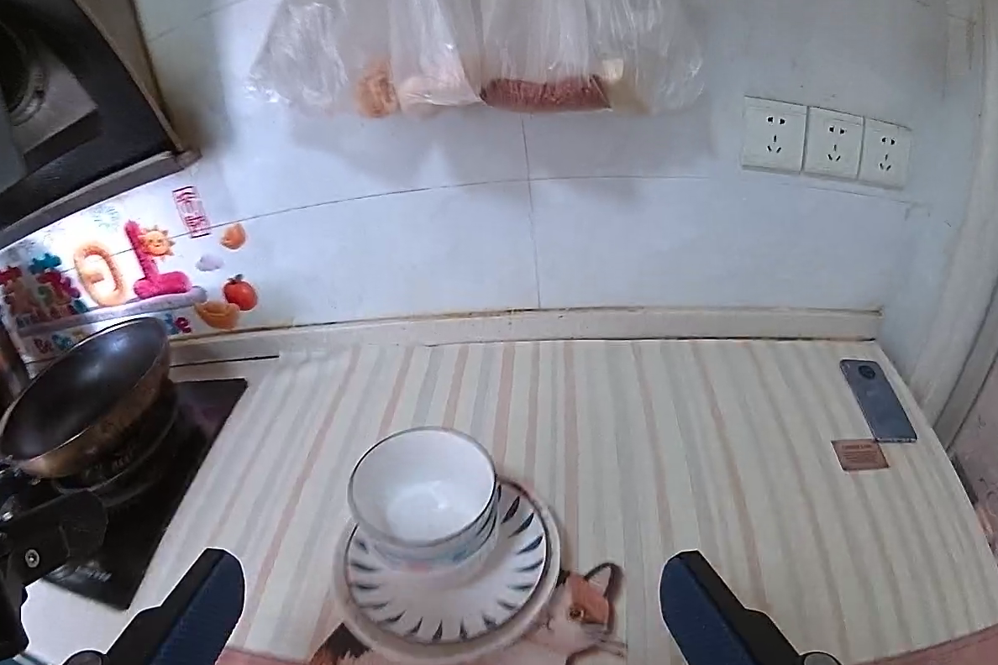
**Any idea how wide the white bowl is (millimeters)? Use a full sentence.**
The real-world width of the white bowl is close to 115 mm.

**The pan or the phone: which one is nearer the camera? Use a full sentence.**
In this photo, of the pan and the phone, the one closer to the camera is the phone.

